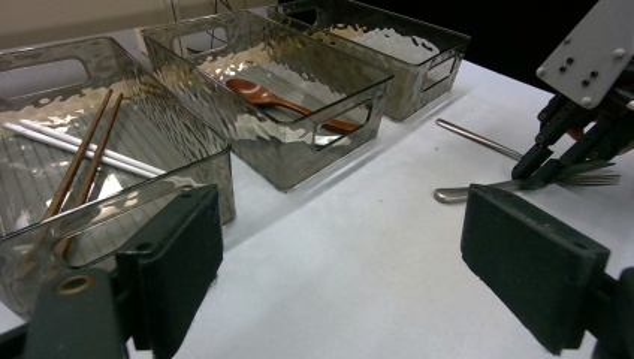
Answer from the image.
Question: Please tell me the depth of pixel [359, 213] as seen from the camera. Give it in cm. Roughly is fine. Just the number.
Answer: 29

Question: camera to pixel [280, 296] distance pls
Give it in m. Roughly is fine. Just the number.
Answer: 0.23

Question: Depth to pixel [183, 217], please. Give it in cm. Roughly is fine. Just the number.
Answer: 8

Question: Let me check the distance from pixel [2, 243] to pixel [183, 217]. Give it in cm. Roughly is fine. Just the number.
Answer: 15

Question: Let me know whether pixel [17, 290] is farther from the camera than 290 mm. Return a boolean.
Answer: false

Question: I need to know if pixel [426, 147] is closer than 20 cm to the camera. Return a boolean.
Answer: false

